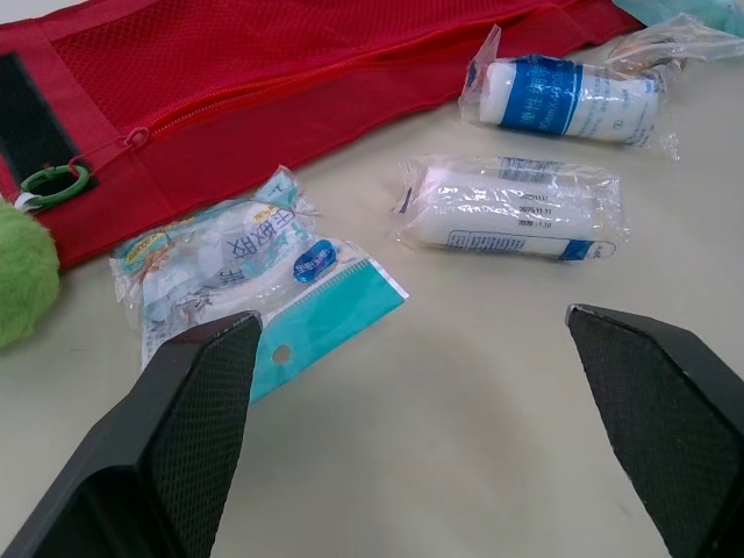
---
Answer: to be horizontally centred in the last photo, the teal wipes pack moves right.
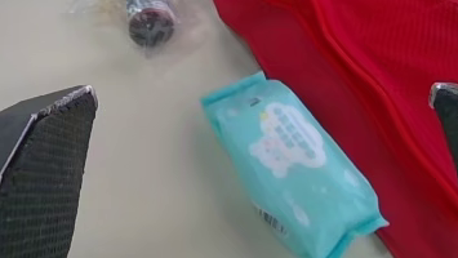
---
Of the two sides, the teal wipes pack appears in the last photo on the right.
